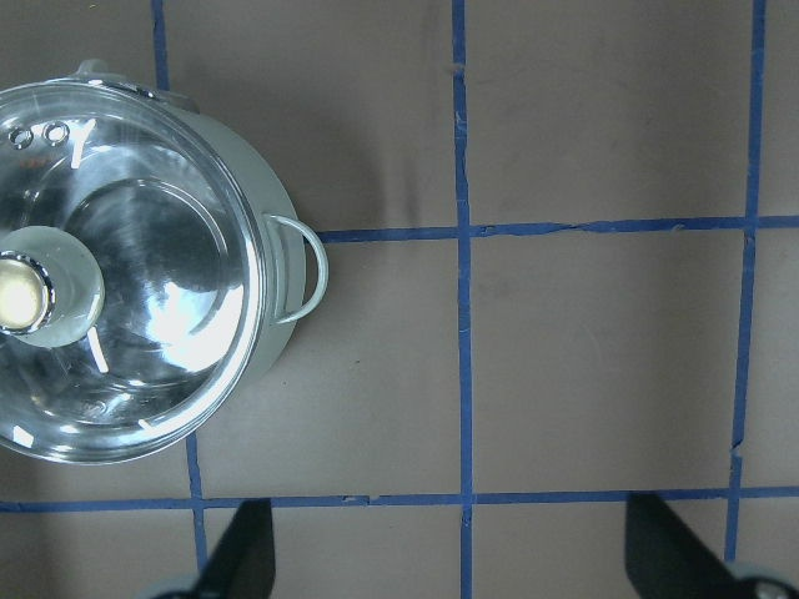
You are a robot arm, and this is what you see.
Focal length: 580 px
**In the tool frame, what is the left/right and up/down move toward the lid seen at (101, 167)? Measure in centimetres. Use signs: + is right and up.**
(-22.8, 12.9)

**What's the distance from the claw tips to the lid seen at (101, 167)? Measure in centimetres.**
37.2

